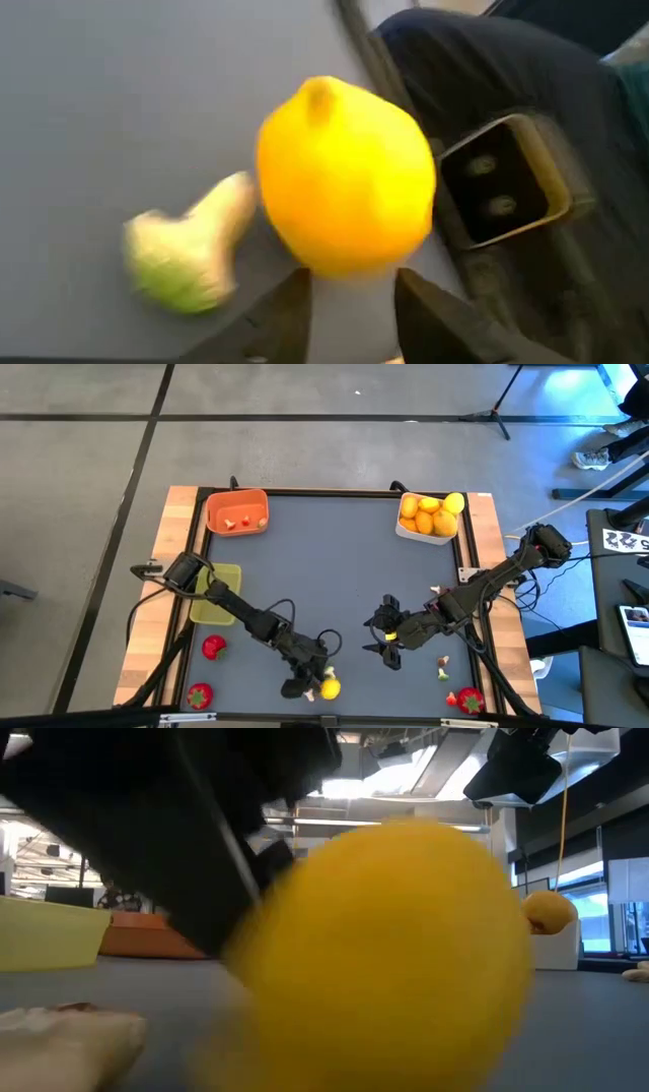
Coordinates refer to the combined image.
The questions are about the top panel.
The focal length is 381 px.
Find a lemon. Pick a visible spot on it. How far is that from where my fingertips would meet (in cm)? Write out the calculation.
Where the fingertips would meet: pixel (349, 281), depth ≈ 11.0 cm
Lemon: pixel (343, 176), depth ≈ 8.6 cm
Ahead = object depth − fingertip depth = 8.6 − 11.0 = -2.4 cm
Right of the fingertips ≈ -0.3 cm
Down from the fingertips ≈ -2.8 cm
Straight-line distance = √(ahead² + right² + down²) = √((-2.4)² + (-0.3)² + (-2.8)²) = 3.7 cm
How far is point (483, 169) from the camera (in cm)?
14.9
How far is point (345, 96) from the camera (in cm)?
8.8
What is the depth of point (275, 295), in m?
0.082
